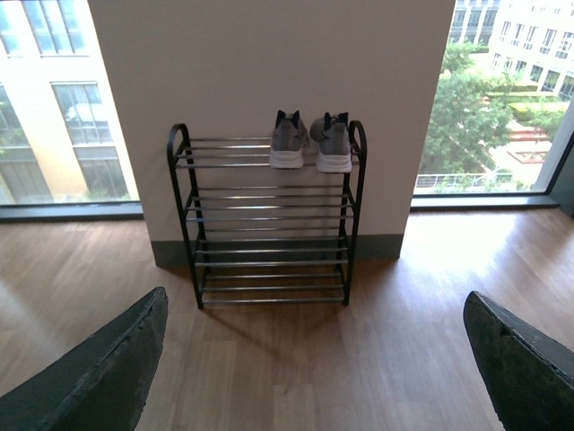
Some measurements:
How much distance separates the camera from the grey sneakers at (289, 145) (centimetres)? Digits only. 84.4
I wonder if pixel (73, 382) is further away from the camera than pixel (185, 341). no
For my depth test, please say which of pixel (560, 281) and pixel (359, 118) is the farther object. pixel (560, 281)
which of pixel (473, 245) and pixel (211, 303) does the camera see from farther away pixel (473, 245)
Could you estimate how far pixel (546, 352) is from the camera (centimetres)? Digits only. 7.3
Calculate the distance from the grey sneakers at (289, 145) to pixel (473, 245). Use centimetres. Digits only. 95.4
